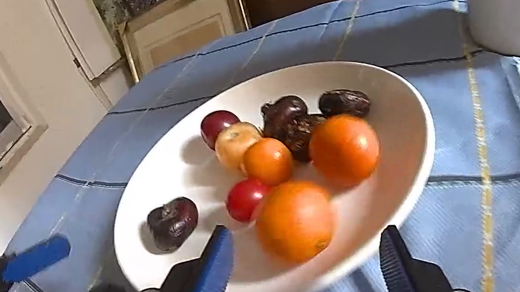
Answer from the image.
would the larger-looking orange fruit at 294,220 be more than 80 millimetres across no
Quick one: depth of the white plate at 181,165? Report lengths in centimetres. It's 31.7 centimetres away.
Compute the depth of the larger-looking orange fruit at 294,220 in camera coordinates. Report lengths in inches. Estimated at 6.9 inches.
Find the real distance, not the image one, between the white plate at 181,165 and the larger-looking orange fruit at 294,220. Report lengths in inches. About 7.3 inches apart.
